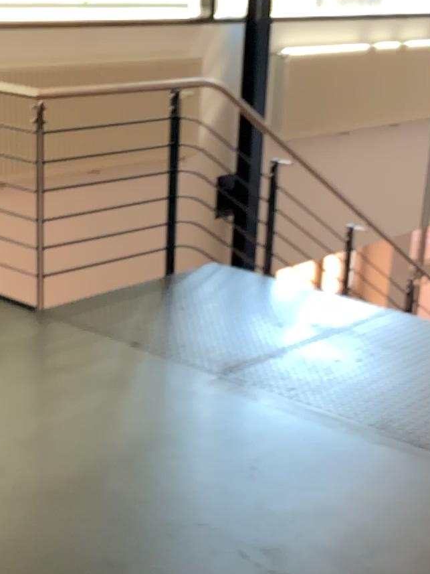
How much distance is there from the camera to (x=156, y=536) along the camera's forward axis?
3012 mm

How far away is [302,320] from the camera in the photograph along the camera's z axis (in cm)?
490

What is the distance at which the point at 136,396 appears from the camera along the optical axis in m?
4.00

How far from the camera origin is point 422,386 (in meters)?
4.25

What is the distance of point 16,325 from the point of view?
4.71 meters

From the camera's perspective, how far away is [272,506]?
323 centimetres
